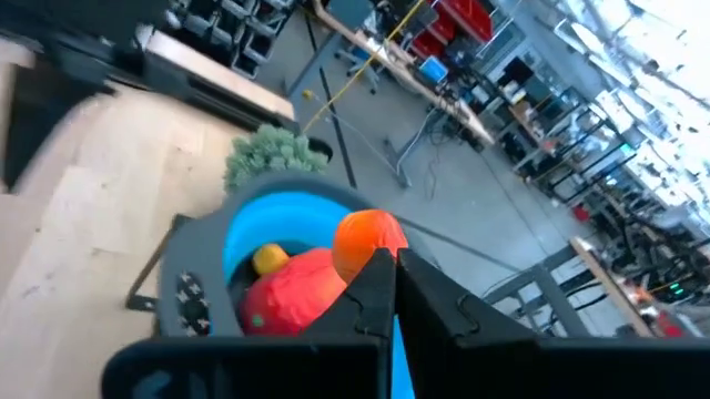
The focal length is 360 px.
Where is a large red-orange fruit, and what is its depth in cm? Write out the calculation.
Position in the image: (368, 232)
Edge pixels: (334, 256), (396, 221)
Size in pixels = sqrt((396 - 334)^2 + (256 - 221)^2) = 71 px
Real size: about 2.6 cm
Distance = focal length * real size / size in pixels = 360 * 2.6 / 71 = 13.2 cm
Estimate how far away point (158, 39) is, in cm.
63.1
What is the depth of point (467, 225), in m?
3.51
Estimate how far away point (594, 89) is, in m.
5.12
